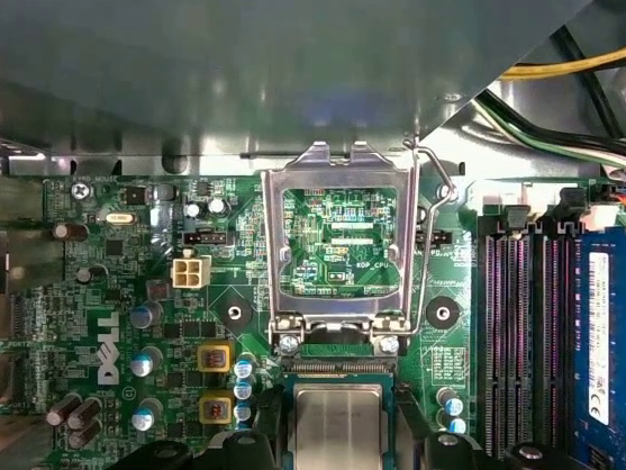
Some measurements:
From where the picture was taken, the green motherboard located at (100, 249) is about 161 millimeters away.
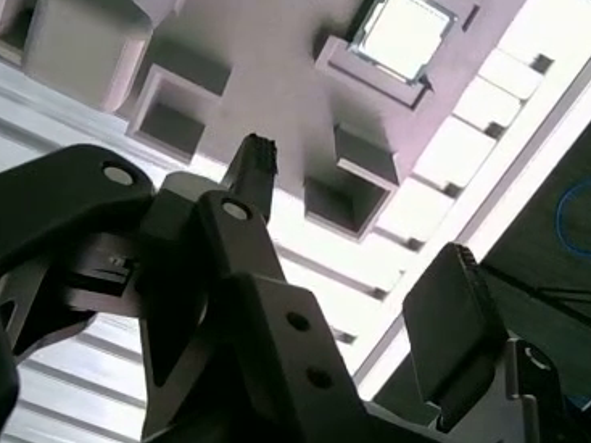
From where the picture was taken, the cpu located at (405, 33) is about 297 millimeters away.
